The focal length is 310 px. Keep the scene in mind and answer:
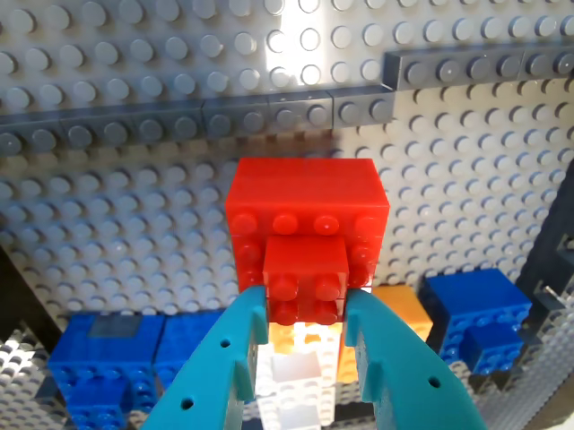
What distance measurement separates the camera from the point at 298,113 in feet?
0.24

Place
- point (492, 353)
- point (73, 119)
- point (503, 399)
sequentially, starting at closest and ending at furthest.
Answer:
point (73, 119), point (492, 353), point (503, 399)

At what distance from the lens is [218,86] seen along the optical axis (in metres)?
0.07

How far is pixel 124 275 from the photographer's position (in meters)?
0.10

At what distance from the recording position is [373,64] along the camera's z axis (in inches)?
2.97

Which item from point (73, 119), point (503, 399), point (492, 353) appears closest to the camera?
point (73, 119)

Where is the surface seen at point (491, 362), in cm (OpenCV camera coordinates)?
(6.7, 5.0, 10.4)

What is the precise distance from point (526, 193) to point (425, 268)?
42 millimetres

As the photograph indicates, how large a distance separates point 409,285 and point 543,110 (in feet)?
0.23

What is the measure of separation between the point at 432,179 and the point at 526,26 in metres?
0.04

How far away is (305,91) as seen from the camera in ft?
0.25

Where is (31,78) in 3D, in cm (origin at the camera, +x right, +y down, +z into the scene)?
(-5.7, -3.0, 6.9)

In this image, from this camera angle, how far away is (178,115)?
70 millimetres

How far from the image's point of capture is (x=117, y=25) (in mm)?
66

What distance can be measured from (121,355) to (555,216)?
0.15 m

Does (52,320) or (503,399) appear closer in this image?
(52,320)

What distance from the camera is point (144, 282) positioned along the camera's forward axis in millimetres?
105

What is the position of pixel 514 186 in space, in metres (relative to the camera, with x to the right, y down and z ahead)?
(0.073, -0.008, 0.102)

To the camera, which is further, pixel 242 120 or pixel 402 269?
pixel 402 269

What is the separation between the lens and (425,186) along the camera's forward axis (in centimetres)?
9.9

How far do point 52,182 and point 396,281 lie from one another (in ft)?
0.37

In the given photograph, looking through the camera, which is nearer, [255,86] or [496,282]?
[255,86]
